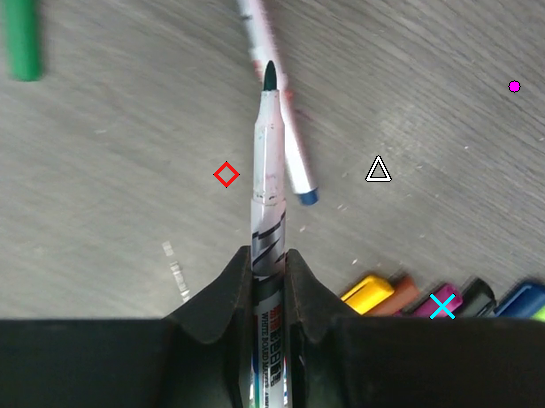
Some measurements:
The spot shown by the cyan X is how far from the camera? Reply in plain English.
Depth: 20.3 centimetres.
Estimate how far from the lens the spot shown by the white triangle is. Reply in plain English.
18.0 centimetres or so.
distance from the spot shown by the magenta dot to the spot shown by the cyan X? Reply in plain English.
It's about 11.3 centimetres.
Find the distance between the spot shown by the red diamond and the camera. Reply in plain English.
Roughly 18.5 centimetres from the viewpoint.
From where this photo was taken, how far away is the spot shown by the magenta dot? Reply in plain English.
Estimated at 16.1 centimetres.
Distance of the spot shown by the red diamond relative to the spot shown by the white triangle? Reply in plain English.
The distance is about 7.2 centimetres.
